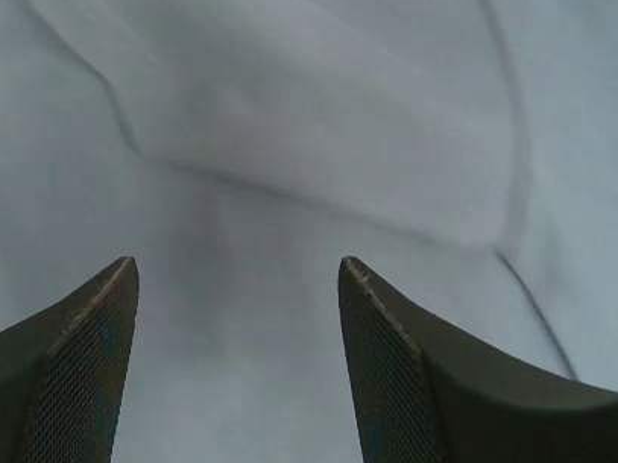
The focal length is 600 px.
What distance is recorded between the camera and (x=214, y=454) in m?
0.22

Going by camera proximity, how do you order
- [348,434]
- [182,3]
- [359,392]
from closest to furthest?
[359,392], [182,3], [348,434]

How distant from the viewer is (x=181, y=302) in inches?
8.34

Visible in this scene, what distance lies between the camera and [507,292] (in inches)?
8.79

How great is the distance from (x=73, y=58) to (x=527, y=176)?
0.16 m

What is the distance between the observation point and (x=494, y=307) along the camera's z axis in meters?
0.22

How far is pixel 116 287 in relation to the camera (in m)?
0.12

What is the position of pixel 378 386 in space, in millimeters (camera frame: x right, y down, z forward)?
(12, 27, 110)

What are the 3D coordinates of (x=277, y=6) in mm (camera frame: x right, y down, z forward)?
(-11, -77, 200)

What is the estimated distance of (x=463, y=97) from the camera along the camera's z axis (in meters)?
0.21

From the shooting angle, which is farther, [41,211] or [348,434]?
[348,434]

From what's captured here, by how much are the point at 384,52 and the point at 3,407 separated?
17.3 cm

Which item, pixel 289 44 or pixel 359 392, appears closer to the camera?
pixel 359 392

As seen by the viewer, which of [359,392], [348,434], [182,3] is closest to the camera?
[359,392]

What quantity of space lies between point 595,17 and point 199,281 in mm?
165

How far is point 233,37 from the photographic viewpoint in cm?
20.0

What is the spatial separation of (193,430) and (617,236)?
0.546 feet

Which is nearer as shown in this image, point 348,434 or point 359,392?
point 359,392

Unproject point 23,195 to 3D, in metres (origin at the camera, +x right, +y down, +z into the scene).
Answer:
(-0.101, -0.013, 0.200)

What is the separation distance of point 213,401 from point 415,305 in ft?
0.42

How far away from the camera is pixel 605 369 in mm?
229

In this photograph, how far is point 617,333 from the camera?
0.23 m
